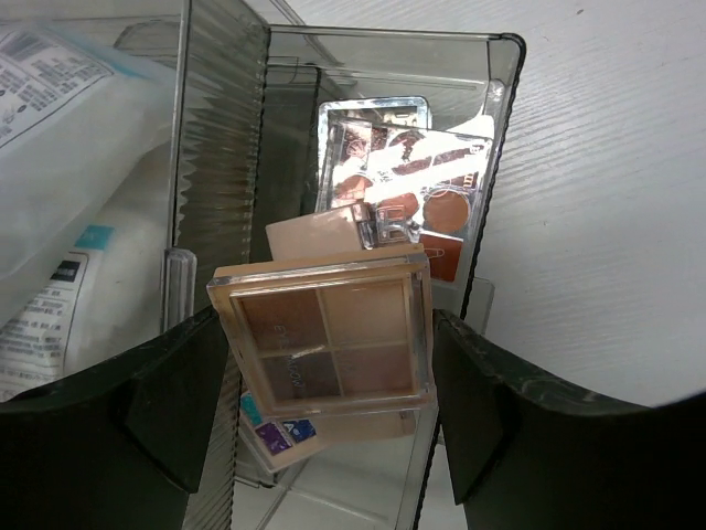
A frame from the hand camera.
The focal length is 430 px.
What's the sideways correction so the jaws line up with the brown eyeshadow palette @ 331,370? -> right: 0.1 cm
